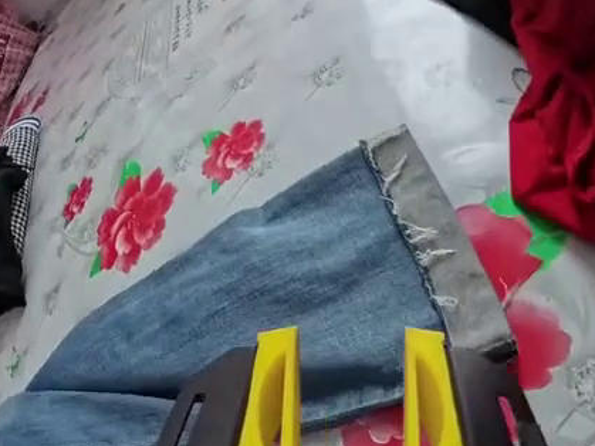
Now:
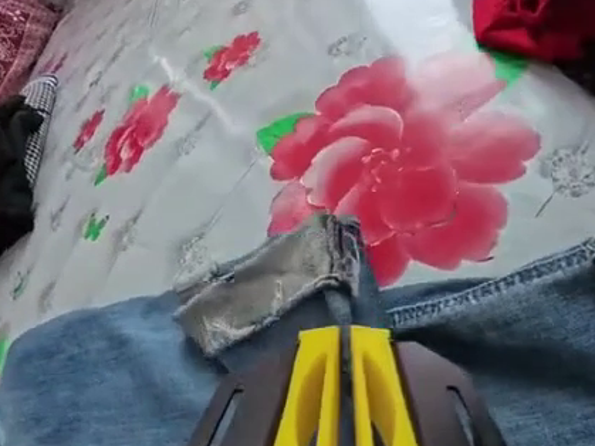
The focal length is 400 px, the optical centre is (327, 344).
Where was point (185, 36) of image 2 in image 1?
[177, 102]
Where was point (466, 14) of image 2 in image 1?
[501, 149]
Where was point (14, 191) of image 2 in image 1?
[2, 264]
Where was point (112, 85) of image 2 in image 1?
[101, 147]
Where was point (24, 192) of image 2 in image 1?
[12, 263]
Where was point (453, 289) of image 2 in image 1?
out of view
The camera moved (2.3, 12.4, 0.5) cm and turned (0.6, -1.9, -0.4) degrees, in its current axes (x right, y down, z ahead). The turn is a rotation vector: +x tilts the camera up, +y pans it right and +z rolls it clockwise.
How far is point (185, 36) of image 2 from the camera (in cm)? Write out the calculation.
Same point in image 1: (177, 102)
Lens distortion: too large to triangulate
Depth by eye ≈ 43.4 cm
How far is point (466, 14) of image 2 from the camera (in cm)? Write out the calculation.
Same point in image 1: (501, 149)
Lens distortion: too large to triangulate
Depth by eye ≈ 24.0 cm
